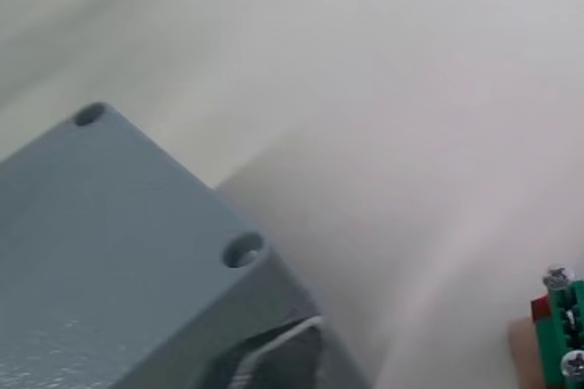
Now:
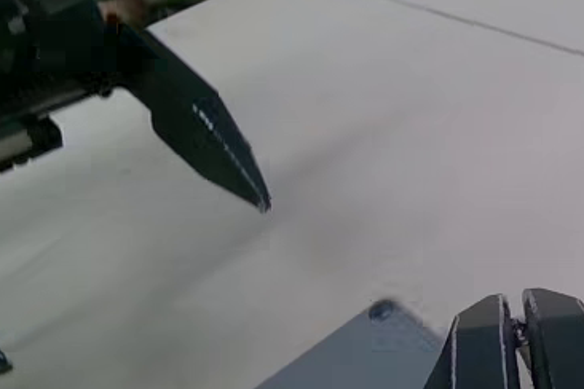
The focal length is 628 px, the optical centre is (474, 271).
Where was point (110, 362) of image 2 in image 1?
out of view
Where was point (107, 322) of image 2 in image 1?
out of view
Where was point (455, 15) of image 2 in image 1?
out of view
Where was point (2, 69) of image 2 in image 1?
out of view
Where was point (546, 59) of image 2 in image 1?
out of view
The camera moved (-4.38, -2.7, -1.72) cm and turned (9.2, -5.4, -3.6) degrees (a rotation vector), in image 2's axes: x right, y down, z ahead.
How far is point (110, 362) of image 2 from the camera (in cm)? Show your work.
Match in image 1: out of view, so can't triangulate
Depth by eye ≈ 23.7 cm
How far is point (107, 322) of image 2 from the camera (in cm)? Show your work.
Match in image 1: out of view, so can't triangulate
Depth by eye ≈ 25.4 cm
